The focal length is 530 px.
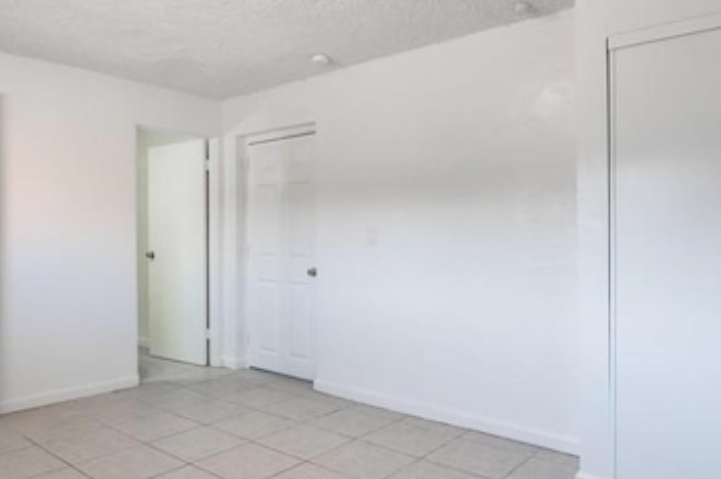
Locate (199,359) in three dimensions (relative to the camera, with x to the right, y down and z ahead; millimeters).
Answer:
(-1551, 1145, 4919)

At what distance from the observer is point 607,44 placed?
2601 mm

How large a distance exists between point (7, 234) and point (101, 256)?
2.25 feet

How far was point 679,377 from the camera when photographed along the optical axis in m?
2.43

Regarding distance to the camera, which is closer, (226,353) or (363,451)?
(363,451)

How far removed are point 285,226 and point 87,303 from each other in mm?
1716

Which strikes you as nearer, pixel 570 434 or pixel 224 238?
pixel 570 434

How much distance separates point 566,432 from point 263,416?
73.1 inches

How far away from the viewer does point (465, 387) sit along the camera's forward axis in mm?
3482

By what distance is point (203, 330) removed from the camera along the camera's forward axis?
16.1 feet

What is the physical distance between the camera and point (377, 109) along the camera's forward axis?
390 centimetres

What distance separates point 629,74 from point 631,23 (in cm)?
23

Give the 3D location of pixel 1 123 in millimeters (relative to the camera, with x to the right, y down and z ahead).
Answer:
(-2493, -794, 3452)

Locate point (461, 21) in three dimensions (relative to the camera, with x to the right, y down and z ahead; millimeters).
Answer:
(575, -1285, 3244)

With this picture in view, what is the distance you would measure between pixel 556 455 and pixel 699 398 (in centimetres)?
94

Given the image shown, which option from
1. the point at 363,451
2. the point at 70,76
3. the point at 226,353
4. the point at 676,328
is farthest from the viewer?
the point at 226,353

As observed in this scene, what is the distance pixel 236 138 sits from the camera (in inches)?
190

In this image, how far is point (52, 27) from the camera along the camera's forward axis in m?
3.06

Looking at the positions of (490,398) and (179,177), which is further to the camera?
(179,177)

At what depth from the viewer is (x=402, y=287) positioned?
377 centimetres

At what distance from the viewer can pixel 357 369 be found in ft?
13.1

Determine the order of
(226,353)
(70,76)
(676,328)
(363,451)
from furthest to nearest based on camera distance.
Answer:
1. (226,353)
2. (70,76)
3. (363,451)
4. (676,328)

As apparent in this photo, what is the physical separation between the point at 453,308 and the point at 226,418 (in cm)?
167
